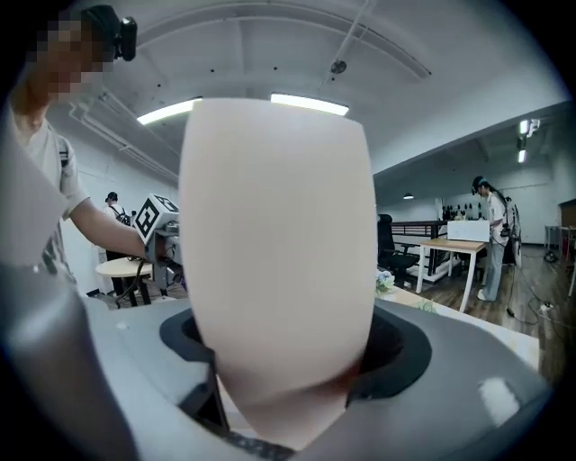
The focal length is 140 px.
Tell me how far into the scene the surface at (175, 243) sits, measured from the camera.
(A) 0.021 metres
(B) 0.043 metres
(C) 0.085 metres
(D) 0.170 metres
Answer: D
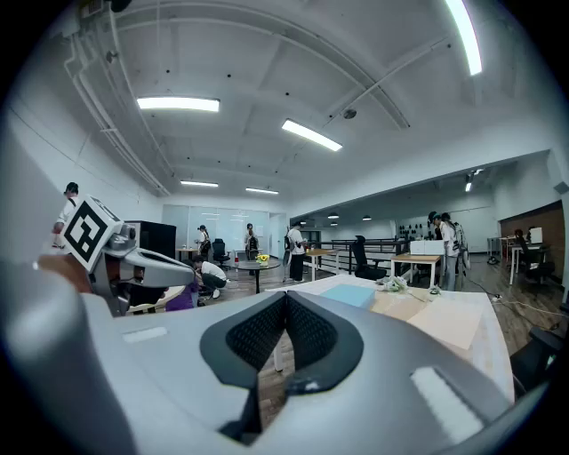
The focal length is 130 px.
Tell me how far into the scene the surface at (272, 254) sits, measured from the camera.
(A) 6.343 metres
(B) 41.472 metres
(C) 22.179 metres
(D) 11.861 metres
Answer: A
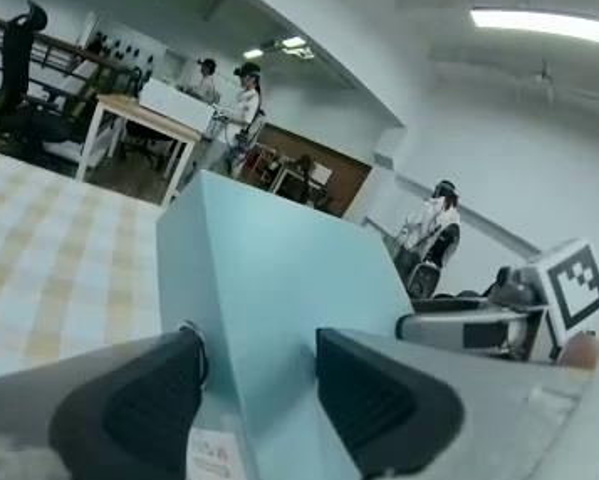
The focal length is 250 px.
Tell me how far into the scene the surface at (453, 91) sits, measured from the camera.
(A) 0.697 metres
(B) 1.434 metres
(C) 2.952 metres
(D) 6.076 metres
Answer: C
